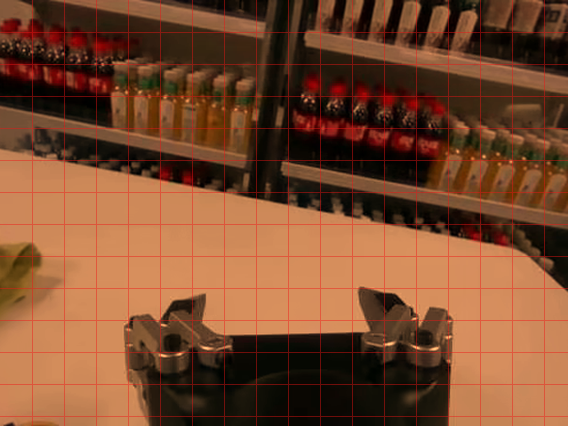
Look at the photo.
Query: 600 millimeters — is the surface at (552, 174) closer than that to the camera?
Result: no
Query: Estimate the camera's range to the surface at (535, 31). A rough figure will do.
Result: 980 millimeters
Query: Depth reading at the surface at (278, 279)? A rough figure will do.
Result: 442 millimeters
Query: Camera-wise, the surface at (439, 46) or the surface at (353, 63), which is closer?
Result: the surface at (439, 46)
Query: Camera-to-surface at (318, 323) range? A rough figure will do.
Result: 383 millimeters
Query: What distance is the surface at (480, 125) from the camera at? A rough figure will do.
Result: 1105 millimeters
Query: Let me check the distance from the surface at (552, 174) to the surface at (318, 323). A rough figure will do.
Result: 1007 millimeters
